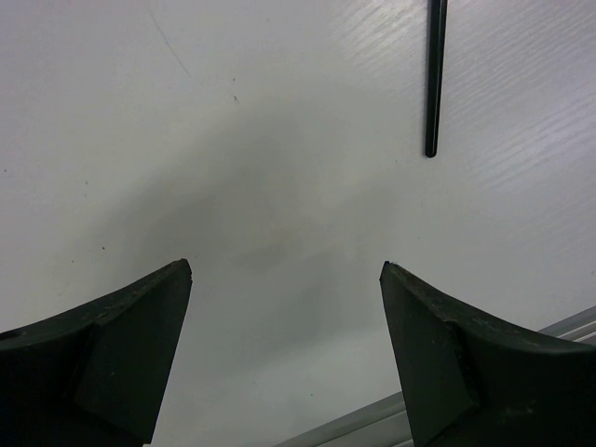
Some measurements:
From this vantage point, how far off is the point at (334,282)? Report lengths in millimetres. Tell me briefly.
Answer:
Maybe 216 mm.
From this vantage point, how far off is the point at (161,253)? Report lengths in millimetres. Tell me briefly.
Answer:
Maybe 218 mm.
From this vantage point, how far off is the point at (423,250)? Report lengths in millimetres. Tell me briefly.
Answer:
Maybe 204 mm.
